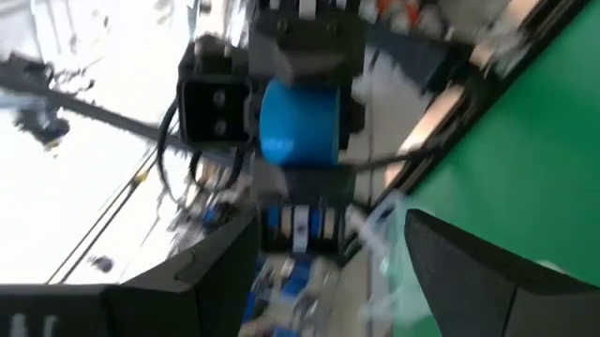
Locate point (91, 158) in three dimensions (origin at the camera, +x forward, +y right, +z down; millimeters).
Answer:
(2836, -1960, -123)

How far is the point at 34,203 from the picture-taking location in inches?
96.81

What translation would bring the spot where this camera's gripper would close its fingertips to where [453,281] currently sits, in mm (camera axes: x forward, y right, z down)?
(-32, 28, 9)

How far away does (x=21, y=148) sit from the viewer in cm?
236.6

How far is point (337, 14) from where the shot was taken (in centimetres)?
14.6

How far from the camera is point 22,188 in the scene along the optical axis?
238.6cm

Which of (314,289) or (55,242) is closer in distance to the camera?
(55,242)

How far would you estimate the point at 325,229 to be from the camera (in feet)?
0.629

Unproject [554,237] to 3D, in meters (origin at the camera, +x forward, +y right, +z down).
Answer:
(0.328, 0.275, 0.071)

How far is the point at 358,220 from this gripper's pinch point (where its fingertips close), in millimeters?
598

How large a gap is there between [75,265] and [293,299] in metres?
2.185

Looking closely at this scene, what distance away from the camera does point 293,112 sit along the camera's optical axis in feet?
0.387

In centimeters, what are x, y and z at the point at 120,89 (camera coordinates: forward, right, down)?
(316.7, -188.3, -86.1)

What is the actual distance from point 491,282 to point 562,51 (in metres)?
0.494

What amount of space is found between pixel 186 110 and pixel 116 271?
339.8 centimetres

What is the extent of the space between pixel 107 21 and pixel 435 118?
11.324ft

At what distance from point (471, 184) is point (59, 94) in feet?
2.692

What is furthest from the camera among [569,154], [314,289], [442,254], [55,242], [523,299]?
[314,289]

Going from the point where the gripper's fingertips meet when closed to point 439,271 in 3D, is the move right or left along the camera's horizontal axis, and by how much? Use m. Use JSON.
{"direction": "right", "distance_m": 0.028}

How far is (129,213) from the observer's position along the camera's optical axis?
3.068 m

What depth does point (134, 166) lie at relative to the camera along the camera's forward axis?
3227 mm

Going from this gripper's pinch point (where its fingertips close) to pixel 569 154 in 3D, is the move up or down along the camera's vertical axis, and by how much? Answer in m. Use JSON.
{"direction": "up", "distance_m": 0.038}

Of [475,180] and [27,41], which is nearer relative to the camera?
[475,180]

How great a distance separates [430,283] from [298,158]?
2.52 inches

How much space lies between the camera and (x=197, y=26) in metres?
3.636

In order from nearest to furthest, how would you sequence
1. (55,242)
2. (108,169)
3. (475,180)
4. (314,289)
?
1. (475,180)
2. (55,242)
3. (108,169)
4. (314,289)

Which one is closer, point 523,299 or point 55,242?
point 523,299
